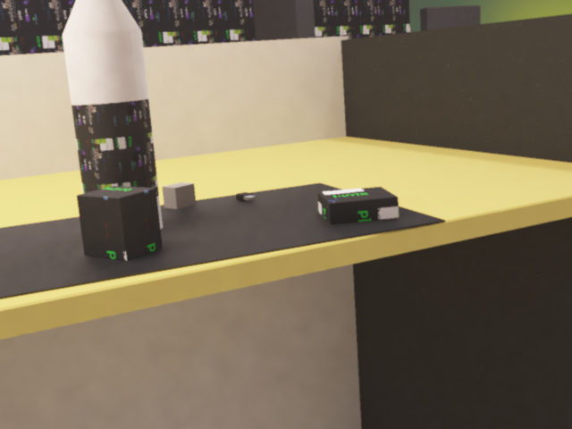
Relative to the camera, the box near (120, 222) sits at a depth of 718mm.
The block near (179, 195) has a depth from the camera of 978mm.
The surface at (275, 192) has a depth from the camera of 1049mm.
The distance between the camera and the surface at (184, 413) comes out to 1668mm.
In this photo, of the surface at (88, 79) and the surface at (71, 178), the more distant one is the surface at (71, 178).
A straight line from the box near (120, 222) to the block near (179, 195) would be 262mm long.
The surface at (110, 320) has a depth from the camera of 1553mm.
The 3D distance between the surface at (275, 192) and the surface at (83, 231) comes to 360mm.
